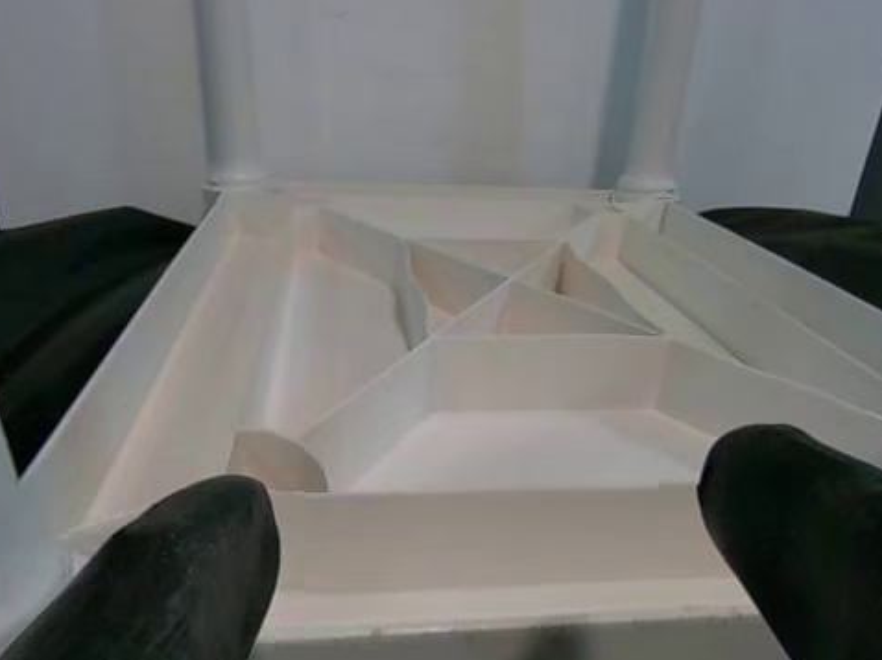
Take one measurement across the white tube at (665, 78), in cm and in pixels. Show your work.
True span ≈ 3.6 cm
Opposite edges: (640, 75), (688, 82)
Span in the image = √((688 − 640)² + (82 − 75)²) = 49 px
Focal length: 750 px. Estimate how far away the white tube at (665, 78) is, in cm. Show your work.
Depth = focal length × true span ÷ span in the image = 750 × 3.6 ÷ 49 = 55.1 cm
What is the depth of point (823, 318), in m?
0.359
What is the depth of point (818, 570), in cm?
8.0
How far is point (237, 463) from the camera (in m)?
0.236
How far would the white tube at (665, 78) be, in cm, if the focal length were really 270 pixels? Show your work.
Depth = focal length × true span ÷ span in the image = 270 × 3.6 ÷ 49 = 19.8 cm
